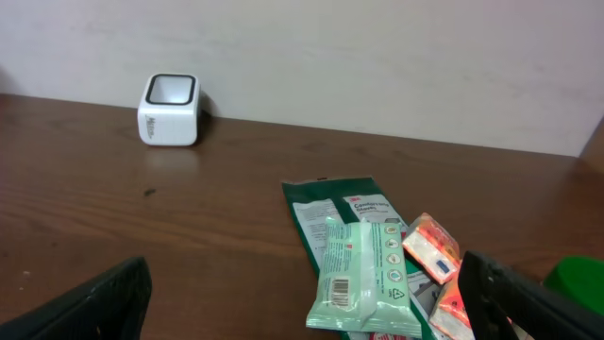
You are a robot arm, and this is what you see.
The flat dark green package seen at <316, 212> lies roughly two hundred seventy-seven millimetres from the fingertips.
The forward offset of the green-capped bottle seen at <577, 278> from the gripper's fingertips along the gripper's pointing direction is ninety-eight millimetres.
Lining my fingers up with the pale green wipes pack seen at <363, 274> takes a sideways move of fifty-five millimetres to the right.
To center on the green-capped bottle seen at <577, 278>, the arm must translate right.
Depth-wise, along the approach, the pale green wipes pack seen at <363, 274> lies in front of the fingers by one hundred twenty-nine millimetres.
